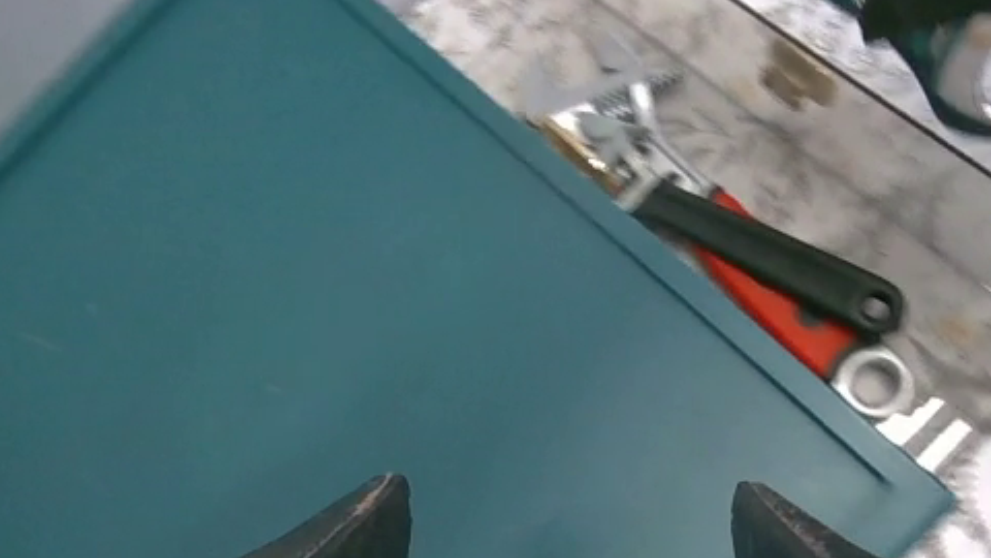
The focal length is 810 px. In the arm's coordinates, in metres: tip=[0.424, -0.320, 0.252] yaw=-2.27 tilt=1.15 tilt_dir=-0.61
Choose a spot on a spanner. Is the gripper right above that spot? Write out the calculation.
Spanner: at (948, 56)
Where the gripper would land: (627, 535)
Error right in the image: about 0.095 m
Error up in the image: about 0.134 m
Image right, in the arm's axes = (cos(yaw), sin(yaw)) = (cos(-2.27), sin(-2.27)) = (-0.644, -0.765)
Image up, in the arm's axes = (-sin(yaw), cos(yaw)) = (0.765, -0.644)
Move = error right * image right + error up * image up = 0.095 * (-0.644, -0.765) + 0.134 * (0.765, -0.644) = (0.041, -0.159) m
Target = tip + move = (0.424, -0.320) + (0.041, -0.159) = (0.465, -0.479) m
Length of the move = sqrt(0.041^2 + (-0.159)^2) = 0.164 m
Lined up (within 0.02 m)? 0.164 >= 0.02, so no
